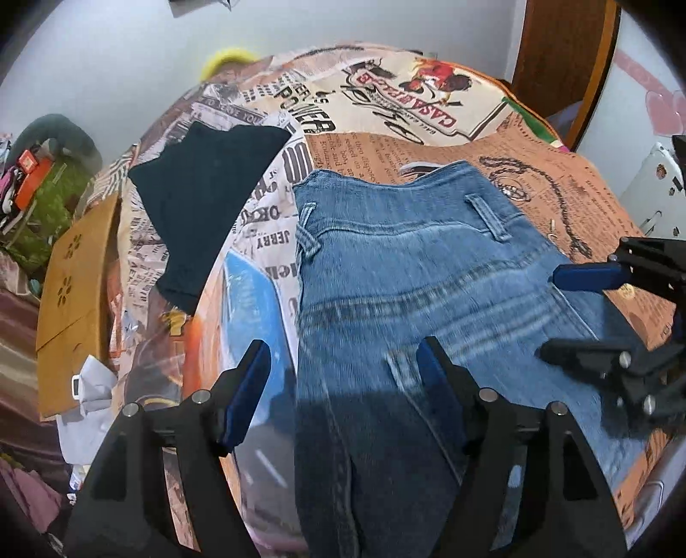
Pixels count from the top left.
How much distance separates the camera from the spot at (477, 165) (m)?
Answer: 0.324
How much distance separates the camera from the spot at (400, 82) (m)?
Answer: 0.441
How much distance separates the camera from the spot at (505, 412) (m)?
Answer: 0.061
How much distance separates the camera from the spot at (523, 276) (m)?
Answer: 0.140
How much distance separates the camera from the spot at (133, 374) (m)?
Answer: 0.219
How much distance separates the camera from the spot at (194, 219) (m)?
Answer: 0.314
